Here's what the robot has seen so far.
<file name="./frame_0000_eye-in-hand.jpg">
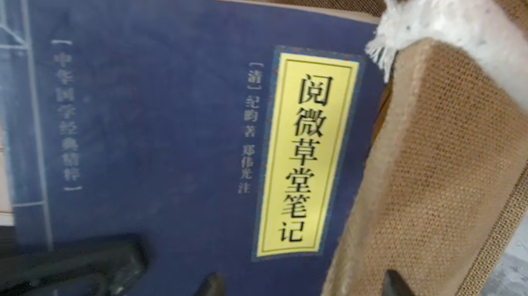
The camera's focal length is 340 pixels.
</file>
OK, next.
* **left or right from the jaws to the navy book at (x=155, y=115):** Left
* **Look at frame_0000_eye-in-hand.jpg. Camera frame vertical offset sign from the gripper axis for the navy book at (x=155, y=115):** Up
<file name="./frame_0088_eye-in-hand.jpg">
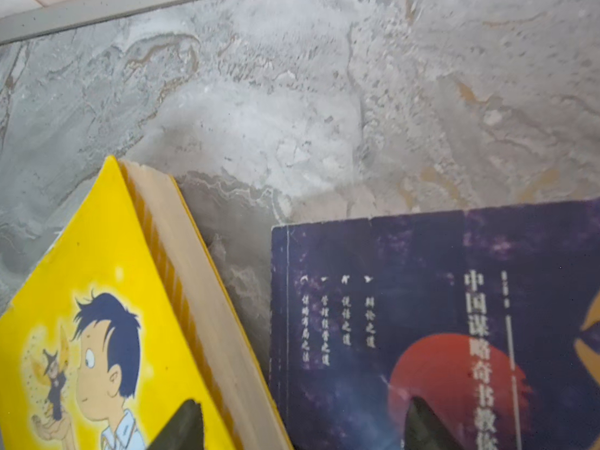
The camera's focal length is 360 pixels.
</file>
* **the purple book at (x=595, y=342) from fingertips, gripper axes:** Right: 7.0 cm, up: 2.1 cm, forward: 0.4 cm
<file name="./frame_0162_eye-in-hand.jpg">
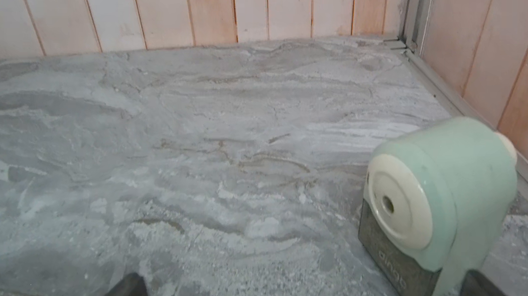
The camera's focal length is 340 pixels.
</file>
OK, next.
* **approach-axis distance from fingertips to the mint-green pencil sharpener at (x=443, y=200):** 5.5 cm
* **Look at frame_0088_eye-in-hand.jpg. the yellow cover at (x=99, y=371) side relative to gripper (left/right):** Left
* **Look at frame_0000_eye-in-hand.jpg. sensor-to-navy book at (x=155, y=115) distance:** 11.4 cm
